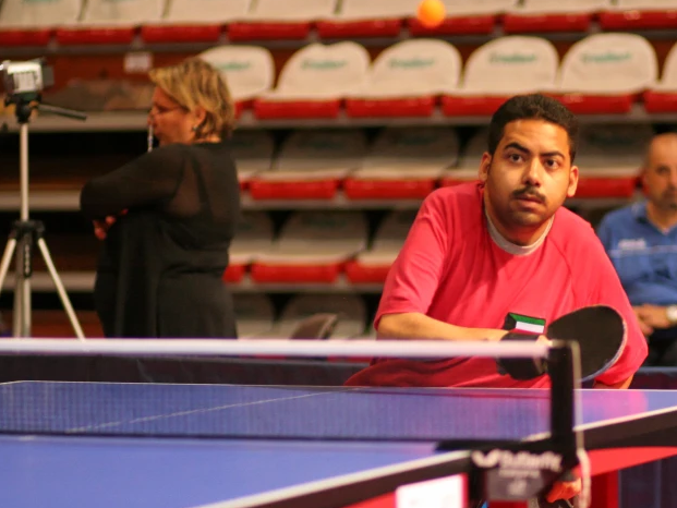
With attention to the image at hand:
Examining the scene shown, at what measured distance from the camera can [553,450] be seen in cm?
314

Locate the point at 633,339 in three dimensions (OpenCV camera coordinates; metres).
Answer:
(0.63, 0.18, 4.94)

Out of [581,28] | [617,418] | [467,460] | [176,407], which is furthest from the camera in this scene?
[581,28]

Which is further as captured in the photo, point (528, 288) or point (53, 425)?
point (528, 288)

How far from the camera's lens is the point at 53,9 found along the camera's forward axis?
16070mm

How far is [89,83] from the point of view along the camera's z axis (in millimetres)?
14265

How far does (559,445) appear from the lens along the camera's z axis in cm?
316

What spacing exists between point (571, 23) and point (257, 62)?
1994 mm

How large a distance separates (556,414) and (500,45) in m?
10.5

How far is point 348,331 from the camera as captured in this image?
43.6 feet

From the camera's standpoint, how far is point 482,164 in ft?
17.3

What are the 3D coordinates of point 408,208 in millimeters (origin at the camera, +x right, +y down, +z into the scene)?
(413, -268, 13770)

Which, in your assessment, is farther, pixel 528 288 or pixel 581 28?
pixel 581 28

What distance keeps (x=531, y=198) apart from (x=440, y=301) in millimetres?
332

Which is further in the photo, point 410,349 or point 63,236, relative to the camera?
point 63,236

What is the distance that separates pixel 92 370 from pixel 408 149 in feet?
22.1

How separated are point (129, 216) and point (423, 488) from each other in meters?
4.94

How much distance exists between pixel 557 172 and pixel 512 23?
8952 mm

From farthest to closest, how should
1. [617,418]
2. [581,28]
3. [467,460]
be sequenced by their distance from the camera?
[581,28] > [617,418] > [467,460]

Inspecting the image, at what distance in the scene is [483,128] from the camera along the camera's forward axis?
14.1 meters

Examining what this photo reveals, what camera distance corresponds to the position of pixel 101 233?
7.90 m

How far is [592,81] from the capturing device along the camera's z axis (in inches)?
518

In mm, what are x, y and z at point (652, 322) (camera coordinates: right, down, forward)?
(1277, 277, 9463)
